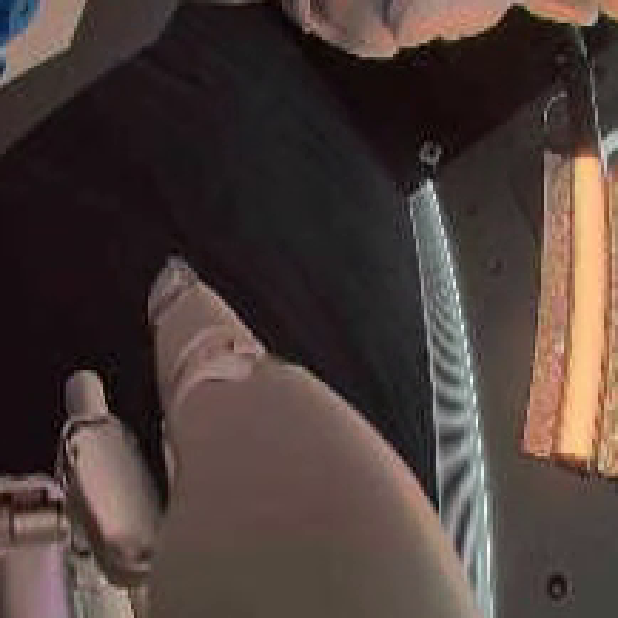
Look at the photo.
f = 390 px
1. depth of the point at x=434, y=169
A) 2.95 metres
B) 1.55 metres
A
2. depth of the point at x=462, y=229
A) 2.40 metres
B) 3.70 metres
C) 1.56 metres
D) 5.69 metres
A
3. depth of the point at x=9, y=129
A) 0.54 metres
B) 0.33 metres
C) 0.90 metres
B
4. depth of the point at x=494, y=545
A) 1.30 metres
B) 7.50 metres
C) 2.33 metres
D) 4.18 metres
A
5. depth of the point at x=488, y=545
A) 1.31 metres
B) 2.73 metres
A
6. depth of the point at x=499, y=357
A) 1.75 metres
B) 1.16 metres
A
